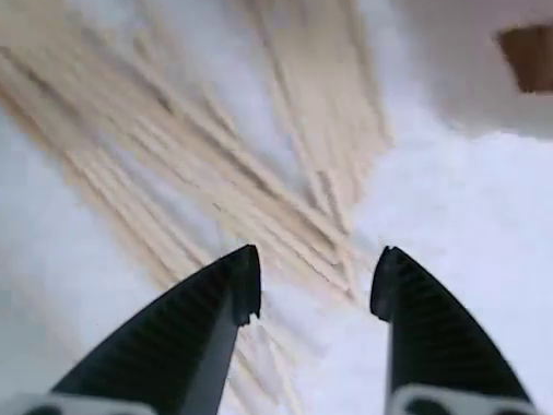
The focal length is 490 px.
Question: quick check: the chopsticks @ (175,154) or the point at (479,226) closer to cam? Use a full sentence.
Answer: Of the chopsticks @ (175,154) and the point at (479,226), nearest the camera position is the chopsticks @ (175,154).

Question: distance from camera to the point at (391,188)? Use a full sentence.
Answer: From the viewpoint of this photo, the point at (391,188) is 23.2 centimeters away.

Question: Straight-line distance, the chopsticks @ (175,154) to the point at (391,188)? Use a full sentence.
Answer: The chopsticks @ (175,154) and the point at (391,188) are 10.1 centimeters apart.

Question: Checking: how far is the point at (313,205) from the point at (193,202)? Use a full sentence.
Answer: As the crow flies, the point at (313,205) to the point at (193,202) is 5.4 centimeters.

Question: How much distance separates the camera from the point at (193,202)? Use a full sentence.
Answer: Relative to the camera, the point at (193,202) sits at a depth of 21.5 centimeters.

Question: How far does the point at (313,205) lie from the point of view of this shot? Use a full sentence.
Answer: The camera sees the point at (313,205) at a depth of 22.5 centimeters.

Question: Can you tell how far the point at (240,96) is from the camera? Use a full sentence.
Answer: From the viewpoint of this photo, the point at (240,96) is 21.4 centimeters away.

Question: Guess how far the point at (75,250) is from the lens. Use a full sentence.
Answer: The point at (75,250) appears at a camera distance of 20.8 centimeters.

